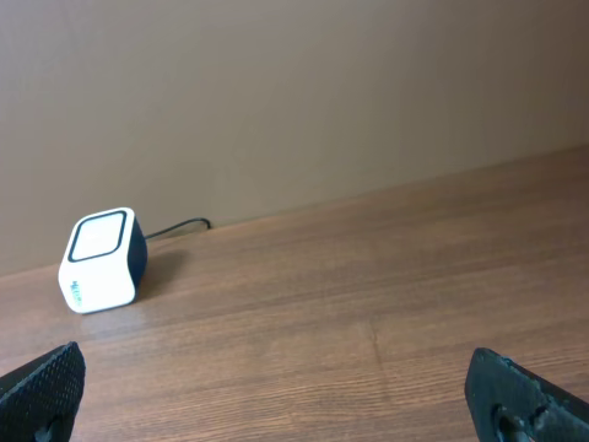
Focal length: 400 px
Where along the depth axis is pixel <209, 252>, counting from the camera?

Depth: 57.0 cm.

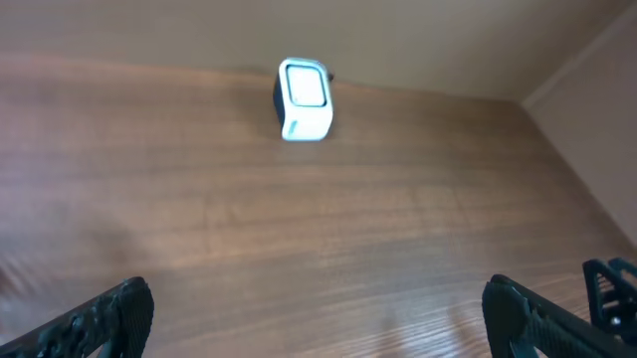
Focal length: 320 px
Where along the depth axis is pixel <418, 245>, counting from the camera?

Depth: 54.6 cm.

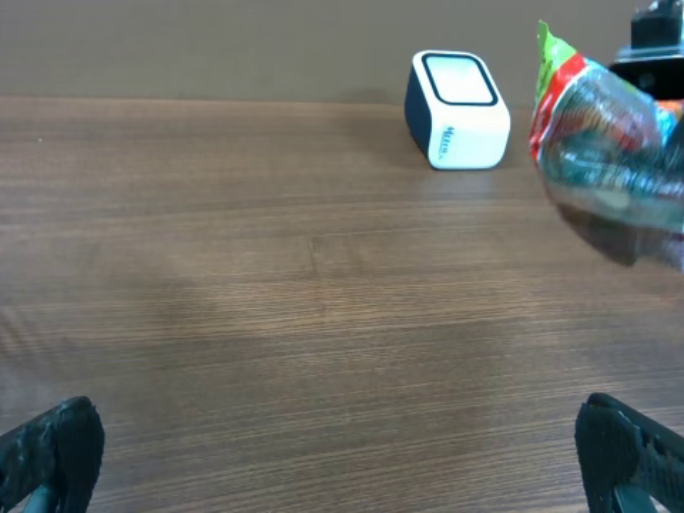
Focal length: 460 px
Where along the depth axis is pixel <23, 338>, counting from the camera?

Depth: 28.0 cm.

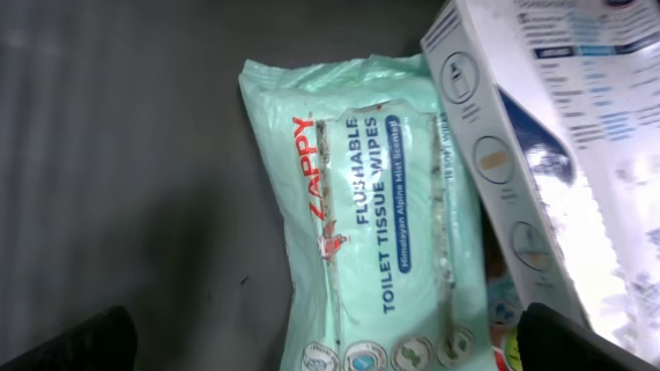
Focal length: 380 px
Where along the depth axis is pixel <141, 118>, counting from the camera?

Depth: 14.1 cm.

